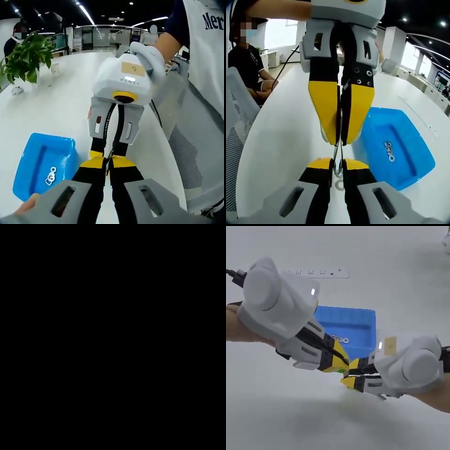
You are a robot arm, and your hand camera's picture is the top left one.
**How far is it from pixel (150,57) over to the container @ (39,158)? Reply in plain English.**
~0.30 meters

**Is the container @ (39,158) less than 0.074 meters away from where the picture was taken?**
Nope

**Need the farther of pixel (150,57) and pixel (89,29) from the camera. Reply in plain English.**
Pixel (89,29) is deeper.

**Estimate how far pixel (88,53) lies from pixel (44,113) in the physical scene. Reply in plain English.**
Roughly 1.29 meters in a straight line.

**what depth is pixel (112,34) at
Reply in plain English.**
Roughly 4.50 meters from the viewpoint.

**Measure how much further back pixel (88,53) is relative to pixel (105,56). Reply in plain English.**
Around 0.17 meters, I think.

